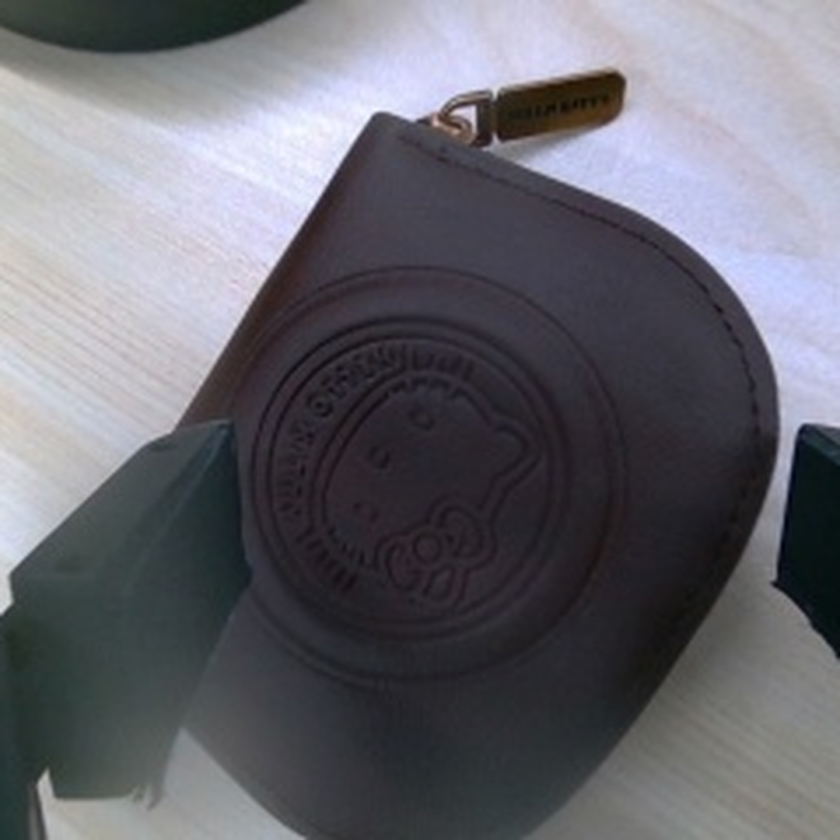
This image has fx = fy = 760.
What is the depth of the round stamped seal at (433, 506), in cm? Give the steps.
Physical span ≈ 6.2 cm
Endpoints: (409, 269), (450, 673)
Span in the image = √((450 − 409)² + (673 − 269)²) = 406 px
Distance from the camera = focal length × physical span ÷ span in the image = 760 × 6.2 ÷ 406 = 11.6 cm
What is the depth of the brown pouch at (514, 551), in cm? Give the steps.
Physical span ≈ 8.5 cm
Endpoints: (218, 366), (678, 653)
Span in the image = √((678 − 218)² + (653 − 366)²) = 542 px
Distance from the camera = focal length × physical span ÷ span in the image = 760 × 8.5 ÷ 542 = 11.9 cm
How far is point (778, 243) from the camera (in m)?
0.13
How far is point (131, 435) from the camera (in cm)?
15.3
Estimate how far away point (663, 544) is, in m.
0.11
